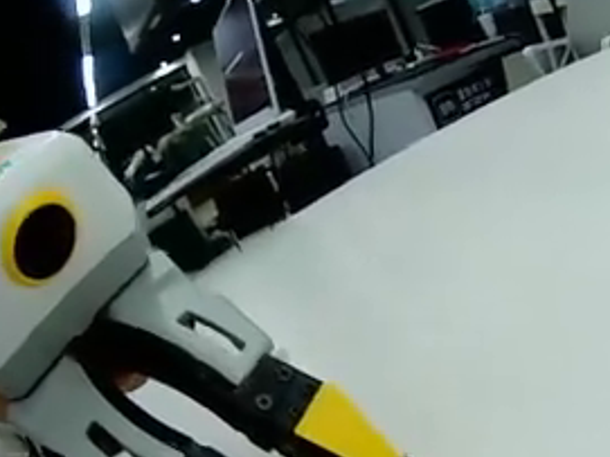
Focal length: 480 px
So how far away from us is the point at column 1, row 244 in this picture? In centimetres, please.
11.4 cm

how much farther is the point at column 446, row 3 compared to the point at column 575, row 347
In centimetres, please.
260.1 cm

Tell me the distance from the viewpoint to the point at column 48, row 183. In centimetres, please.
12.4 cm

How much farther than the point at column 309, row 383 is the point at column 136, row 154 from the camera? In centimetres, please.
343.6 cm

